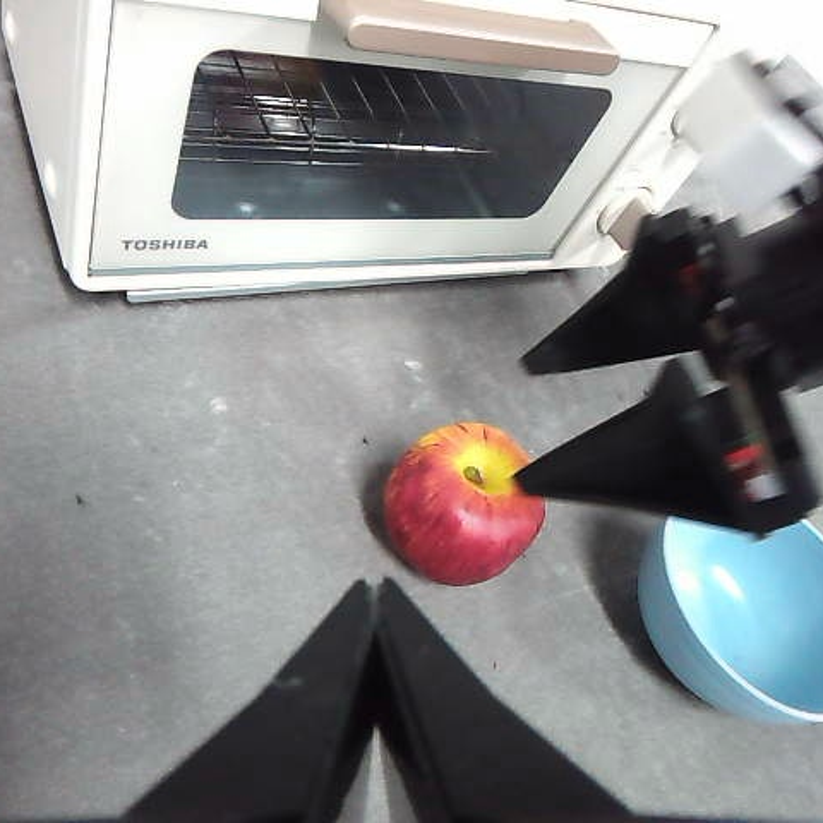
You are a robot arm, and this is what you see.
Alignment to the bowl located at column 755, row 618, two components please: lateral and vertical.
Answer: right 8.0 inches, down 7.1 inches
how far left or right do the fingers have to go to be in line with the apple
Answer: right 1.5 inches
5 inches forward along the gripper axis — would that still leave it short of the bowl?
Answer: yes
